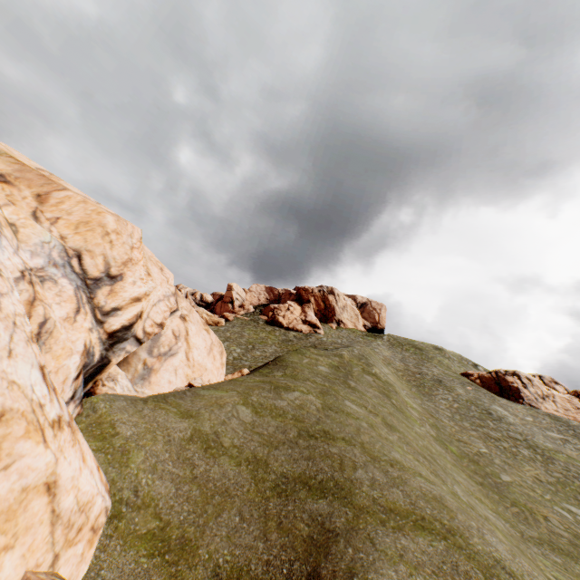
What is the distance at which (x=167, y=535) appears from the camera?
713 cm

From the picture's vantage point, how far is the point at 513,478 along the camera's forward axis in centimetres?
1903

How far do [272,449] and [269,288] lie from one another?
69.4 meters

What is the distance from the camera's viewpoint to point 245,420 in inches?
493

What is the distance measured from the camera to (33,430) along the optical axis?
16.6 feet

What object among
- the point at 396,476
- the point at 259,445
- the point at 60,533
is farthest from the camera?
the point at 259,445

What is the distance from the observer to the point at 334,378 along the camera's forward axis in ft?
75.0

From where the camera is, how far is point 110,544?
661cm

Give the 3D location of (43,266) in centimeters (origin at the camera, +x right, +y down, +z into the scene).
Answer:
(-740, -69, 872)

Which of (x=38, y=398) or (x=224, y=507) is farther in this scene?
(x=224, y=507)

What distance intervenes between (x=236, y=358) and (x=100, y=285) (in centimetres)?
3071

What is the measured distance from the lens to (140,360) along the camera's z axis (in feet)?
47.4

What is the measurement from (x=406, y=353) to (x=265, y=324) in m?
30.1

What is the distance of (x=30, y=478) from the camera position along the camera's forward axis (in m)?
4.83

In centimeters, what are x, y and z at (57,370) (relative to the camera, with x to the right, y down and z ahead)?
(-654, 226, 816)

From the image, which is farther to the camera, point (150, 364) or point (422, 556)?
point (150, 364)

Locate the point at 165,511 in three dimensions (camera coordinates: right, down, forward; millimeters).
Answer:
(-3335, 5930, 7762)

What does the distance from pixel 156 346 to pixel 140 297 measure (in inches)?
184

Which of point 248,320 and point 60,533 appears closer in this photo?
point 60,533

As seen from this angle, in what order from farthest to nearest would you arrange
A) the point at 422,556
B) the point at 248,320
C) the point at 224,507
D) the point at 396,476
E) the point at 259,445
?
1. the point at 248,320
2. the point at 259,445
3. the point at 396,476
4. the point at 224,507
5. the point at 422,556

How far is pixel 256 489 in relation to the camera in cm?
893

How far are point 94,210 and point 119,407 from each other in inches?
290

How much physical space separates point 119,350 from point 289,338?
45485mm
